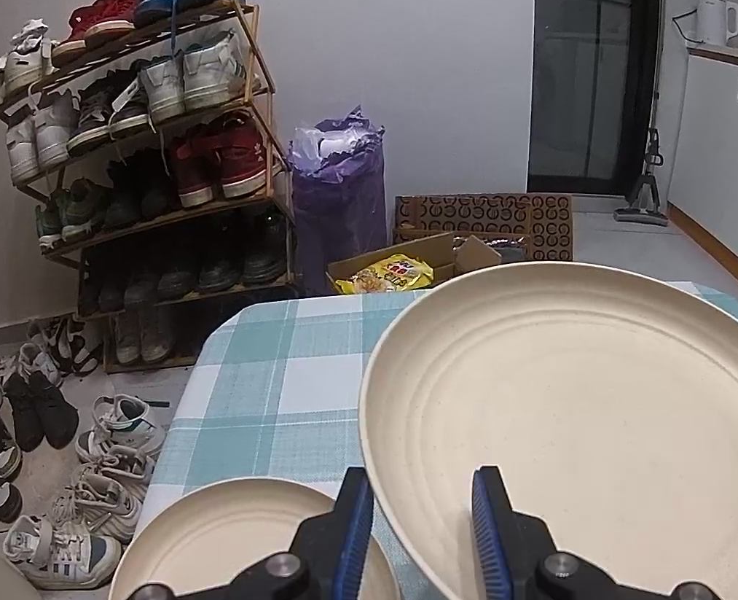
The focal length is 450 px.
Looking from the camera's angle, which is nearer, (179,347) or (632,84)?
(179,347)

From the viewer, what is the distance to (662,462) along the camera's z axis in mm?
134

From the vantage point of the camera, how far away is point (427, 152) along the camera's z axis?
1.127 meters

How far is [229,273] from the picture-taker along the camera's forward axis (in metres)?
1.024

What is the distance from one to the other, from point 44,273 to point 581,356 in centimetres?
172.4

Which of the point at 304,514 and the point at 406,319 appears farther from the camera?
the point at 304,514

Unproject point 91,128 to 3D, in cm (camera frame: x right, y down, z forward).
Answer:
(-59.6, -38.1, 77.1)

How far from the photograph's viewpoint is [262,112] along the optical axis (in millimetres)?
1003

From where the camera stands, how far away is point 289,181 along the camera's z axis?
1093 millimetres

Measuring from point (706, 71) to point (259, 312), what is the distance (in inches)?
77.05

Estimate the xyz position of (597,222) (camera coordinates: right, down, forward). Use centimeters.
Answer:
(98.1, -36.6, 175.7)

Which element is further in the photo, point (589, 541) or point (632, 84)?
point (632, 84)

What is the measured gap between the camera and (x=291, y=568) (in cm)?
7.1

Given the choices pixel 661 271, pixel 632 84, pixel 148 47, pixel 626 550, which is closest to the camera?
pixel 626 550

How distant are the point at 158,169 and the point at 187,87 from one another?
0.845 feet

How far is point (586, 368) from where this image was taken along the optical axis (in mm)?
173

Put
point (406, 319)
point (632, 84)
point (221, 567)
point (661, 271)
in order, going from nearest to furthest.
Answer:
point (406, 319)
point (221, 567)
point (661, 271)
point (632, 84)

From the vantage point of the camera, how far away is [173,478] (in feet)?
1.078

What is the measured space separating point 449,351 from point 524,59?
42.82 inches

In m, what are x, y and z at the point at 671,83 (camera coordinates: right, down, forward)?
(1.267, -1.021, 1.474)

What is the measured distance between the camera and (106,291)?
1.051 m

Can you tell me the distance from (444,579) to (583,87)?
1.986 metres

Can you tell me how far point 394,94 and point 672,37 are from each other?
1400 millimetres
